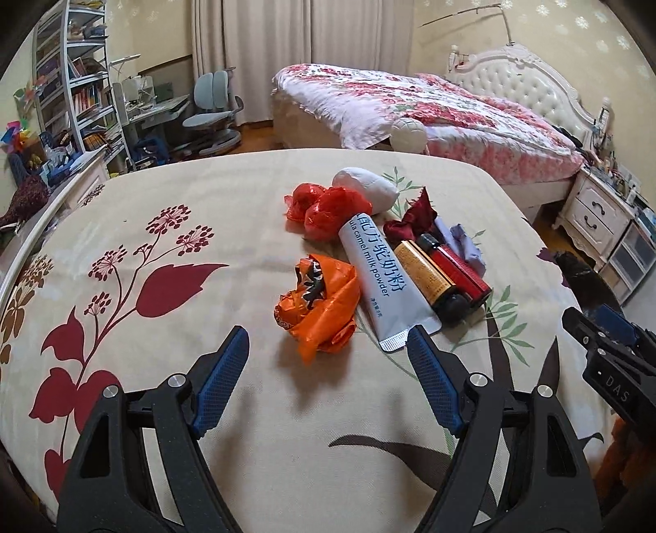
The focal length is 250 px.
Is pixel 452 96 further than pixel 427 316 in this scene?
Yes

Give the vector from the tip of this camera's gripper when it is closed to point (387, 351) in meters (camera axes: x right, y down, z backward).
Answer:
(0.035, 0.016, -0.011)

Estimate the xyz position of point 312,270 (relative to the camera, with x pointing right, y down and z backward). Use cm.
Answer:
(-0.9, 0.3, -13.4)

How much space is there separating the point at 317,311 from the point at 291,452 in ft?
0.251

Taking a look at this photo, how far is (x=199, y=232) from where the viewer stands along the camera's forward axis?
218 millimetres

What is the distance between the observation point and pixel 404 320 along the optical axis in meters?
0.151

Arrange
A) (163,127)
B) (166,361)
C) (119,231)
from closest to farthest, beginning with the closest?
(166,361)
(119,231)
(163,127)

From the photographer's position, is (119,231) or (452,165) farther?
(452,165)

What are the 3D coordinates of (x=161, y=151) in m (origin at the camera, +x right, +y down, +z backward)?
(-1.237, -0.833, -1.432)

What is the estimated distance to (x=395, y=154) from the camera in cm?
34.9

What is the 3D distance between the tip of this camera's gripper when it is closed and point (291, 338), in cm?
3.0

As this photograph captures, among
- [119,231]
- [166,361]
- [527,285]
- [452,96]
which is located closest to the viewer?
[166,361]

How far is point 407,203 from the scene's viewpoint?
253 mm

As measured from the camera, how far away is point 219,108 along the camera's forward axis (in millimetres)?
1886

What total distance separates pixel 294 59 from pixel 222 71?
0.832 metres

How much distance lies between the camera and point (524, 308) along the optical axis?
162mm

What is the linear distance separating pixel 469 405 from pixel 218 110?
2622 millimetres

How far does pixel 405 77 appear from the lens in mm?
1802

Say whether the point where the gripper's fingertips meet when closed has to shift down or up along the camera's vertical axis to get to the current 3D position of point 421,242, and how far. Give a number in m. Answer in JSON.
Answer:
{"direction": "up", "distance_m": 0.051}

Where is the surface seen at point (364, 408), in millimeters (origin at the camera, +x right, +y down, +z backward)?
(19, 77, -119)

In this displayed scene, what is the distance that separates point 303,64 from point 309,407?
2.107 m

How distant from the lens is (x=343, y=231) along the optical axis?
0.178 meters

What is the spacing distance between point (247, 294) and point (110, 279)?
152 millimetres

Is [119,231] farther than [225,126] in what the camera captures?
No

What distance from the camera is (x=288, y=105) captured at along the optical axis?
1260 millimetres

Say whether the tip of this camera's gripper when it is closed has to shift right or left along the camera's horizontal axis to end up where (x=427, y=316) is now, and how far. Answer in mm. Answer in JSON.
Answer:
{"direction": "right", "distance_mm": 64}

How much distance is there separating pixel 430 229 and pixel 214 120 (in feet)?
7.278
